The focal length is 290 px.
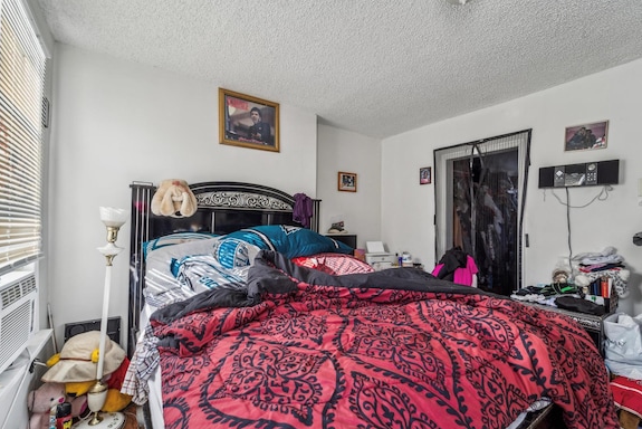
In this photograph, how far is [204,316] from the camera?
112 centimetres

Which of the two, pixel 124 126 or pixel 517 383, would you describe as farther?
pixel 124 126

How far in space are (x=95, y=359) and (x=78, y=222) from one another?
1.01 meters

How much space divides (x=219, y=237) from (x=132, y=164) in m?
0.92

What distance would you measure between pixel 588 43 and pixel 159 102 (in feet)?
11.0

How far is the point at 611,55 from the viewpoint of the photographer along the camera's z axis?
2151 mm

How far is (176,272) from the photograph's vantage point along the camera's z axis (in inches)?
79.0

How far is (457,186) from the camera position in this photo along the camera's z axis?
3.57 meters

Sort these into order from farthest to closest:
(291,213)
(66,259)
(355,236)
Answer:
(355,236)
(291,213)
(66,259)

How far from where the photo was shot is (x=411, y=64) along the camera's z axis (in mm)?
2398

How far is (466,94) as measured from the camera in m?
2.89

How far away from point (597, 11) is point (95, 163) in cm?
357

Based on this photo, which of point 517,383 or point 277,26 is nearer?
point 517,383

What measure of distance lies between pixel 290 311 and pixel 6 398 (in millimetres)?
1198

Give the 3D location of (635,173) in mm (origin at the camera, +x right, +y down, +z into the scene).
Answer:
(2421, -311, 2179)

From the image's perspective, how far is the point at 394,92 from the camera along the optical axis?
2912mm

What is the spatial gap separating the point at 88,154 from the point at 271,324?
2179 millimetres

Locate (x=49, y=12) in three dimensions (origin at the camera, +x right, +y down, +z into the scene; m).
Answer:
(-1.71, -1.27, 1.96)

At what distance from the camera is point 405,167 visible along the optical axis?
161 inches

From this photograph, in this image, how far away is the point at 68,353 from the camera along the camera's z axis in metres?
1.91

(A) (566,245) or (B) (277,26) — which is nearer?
(B) (277,26)

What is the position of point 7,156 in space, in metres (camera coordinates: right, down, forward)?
(-1.45, -0.26, 1.43)

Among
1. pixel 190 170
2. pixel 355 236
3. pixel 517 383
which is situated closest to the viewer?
pixel 517 383
